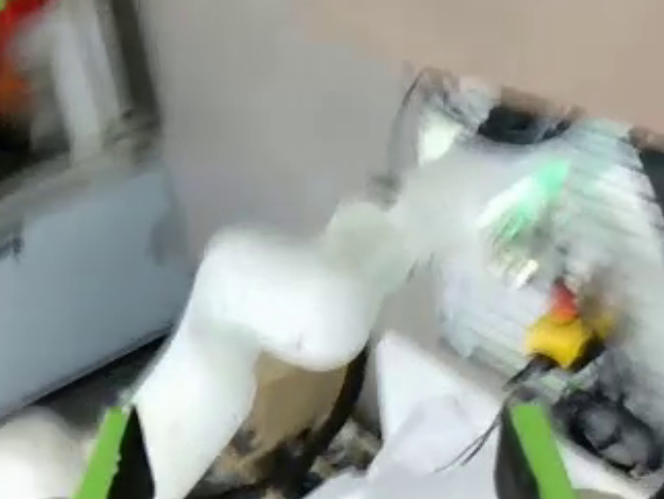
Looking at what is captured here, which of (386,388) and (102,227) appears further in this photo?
(102,227)

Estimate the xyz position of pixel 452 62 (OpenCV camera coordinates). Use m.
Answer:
(0.124, -0.189, 0.740)

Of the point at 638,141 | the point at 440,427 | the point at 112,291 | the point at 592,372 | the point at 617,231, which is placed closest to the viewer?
the point at 638,141

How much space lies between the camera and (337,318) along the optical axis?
0.703 m

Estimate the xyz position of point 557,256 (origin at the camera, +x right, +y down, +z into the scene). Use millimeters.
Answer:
(283, 10, 912)

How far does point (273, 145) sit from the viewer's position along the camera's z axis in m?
3.075

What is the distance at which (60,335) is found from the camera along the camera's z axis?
14.045 ft

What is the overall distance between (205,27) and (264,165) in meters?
0.661

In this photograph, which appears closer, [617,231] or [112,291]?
[617,231]

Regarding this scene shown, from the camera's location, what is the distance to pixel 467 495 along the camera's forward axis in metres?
0.901

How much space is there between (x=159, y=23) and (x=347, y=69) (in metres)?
1.512

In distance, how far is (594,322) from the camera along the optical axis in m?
0.887

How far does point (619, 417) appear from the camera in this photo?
884mm

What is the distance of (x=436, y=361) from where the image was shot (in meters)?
1.163

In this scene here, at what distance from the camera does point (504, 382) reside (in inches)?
43.19

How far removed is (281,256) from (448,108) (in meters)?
0.329

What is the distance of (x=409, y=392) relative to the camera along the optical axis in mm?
1237

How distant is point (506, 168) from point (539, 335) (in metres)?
0.211

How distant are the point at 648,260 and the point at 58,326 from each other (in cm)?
399.3

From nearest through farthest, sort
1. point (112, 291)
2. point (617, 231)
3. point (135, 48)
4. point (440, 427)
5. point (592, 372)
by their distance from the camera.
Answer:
point (617, 231)
point (592, 372)
point (440, 427)
point (135, 48)
point (112, 291)

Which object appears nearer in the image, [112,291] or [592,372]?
[592,372]

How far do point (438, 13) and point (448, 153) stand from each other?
21.2 cm

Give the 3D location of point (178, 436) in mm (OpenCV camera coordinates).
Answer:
(-156, 191, 738)
